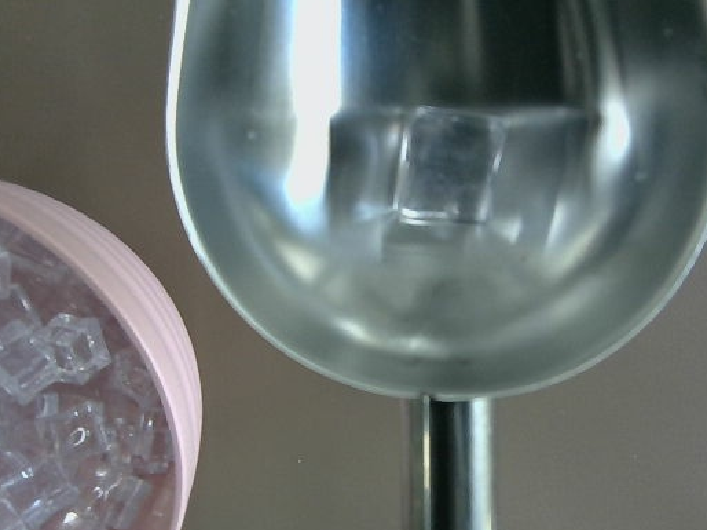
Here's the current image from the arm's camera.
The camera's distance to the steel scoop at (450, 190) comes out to 11.7 centimetres.
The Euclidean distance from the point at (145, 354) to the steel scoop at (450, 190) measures 13.5 centimetres.
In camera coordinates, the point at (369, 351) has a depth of 10.0 centimetres.
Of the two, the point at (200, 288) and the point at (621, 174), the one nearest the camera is the point at (621, 174).
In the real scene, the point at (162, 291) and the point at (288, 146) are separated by 18.1 centimetres, point to point.
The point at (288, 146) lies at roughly 11.3 centimetres from the camera.
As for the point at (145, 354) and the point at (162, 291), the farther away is the point at (162, 291).
